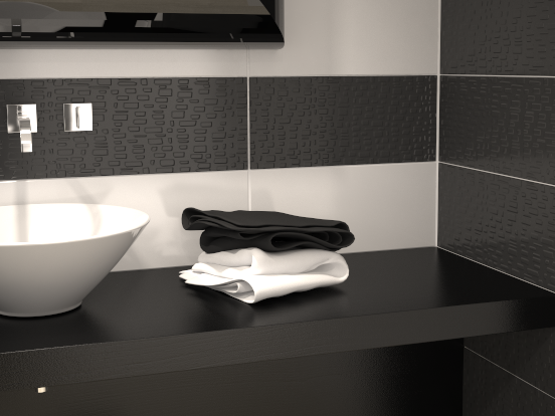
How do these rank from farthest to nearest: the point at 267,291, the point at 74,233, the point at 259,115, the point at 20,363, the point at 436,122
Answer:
the point at 436,122
the point at 259,115
the point at 74,233
the point at 267,291
the point at 20,363

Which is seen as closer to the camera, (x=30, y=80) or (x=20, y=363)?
(x=20, y=363)

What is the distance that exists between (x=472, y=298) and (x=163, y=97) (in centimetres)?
103

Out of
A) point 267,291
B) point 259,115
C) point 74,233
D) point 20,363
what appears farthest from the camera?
point 259,115

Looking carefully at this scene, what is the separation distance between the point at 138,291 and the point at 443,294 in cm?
80

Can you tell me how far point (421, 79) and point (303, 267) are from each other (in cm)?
83

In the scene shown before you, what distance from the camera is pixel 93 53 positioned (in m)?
2.48

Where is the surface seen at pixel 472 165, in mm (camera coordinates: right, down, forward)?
(586, -129, 2671)

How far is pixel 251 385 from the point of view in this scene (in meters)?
2.58

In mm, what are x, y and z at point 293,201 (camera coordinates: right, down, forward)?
(48, -21, 2736)

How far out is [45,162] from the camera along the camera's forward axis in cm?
248

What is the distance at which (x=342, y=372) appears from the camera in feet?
8.75

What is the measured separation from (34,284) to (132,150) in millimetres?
644

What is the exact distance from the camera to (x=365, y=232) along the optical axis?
2.83 metres

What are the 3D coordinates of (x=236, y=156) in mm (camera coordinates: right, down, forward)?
(-121, -155, 2657)

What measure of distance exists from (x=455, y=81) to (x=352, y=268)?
0.67 metres

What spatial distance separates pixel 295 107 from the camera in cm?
269

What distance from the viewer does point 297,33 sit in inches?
105

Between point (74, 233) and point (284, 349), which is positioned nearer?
point (284, 349)

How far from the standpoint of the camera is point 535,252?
2.39 metres

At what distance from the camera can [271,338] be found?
2.06m

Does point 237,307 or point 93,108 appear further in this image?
point 93,108

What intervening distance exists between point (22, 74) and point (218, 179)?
631 mm
